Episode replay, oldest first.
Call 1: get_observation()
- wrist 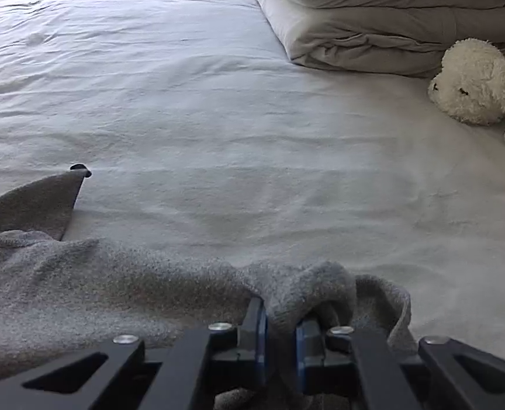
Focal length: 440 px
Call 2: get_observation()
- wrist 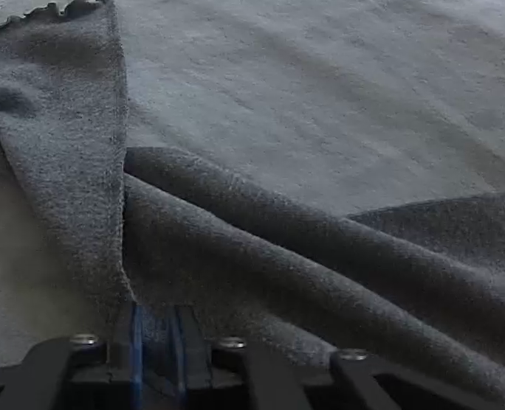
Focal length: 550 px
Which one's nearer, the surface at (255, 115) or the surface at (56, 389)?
the surface at (56, 389)
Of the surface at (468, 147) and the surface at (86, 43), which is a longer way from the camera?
the surface at (86, 43)
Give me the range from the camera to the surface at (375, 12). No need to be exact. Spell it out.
twenty-four centimetres
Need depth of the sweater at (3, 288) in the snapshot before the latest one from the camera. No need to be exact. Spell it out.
nineteen centimetres
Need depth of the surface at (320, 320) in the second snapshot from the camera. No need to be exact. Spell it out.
sixteen centimetres
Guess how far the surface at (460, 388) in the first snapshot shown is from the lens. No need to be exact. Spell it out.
six centimetres
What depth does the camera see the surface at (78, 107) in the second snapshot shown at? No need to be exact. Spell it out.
twenty-three centimetres
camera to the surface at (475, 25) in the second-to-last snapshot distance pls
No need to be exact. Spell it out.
sixty centimetres
